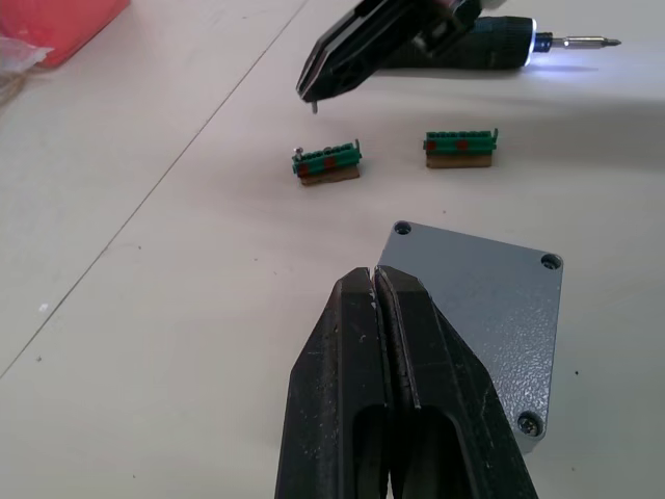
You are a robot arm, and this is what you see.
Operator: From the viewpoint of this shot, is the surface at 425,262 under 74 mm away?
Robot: nope
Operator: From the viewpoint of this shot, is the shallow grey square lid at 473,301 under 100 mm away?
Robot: nope
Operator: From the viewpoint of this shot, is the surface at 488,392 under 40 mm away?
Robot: nope
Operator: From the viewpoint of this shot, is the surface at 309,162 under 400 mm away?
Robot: yep
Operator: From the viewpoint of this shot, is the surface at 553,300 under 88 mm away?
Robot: nope
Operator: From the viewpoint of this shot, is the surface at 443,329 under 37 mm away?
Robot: nope
